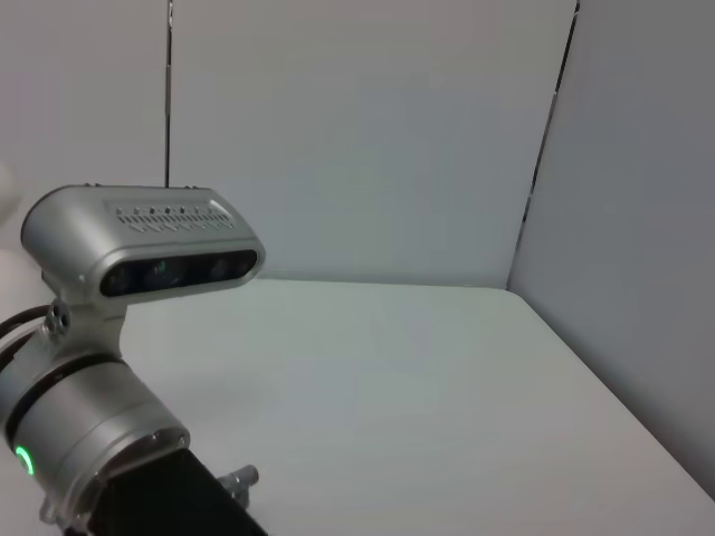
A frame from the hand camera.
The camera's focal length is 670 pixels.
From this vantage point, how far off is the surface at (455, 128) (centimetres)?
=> 71.2 centimetres
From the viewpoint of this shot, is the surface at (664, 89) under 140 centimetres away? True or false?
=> true
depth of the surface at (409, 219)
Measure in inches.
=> 29.4 inches
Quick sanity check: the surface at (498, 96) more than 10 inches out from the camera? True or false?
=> true
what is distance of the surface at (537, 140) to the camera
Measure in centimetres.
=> 74.0 centimetres
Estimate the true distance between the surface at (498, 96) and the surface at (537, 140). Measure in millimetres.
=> 71 millimetres
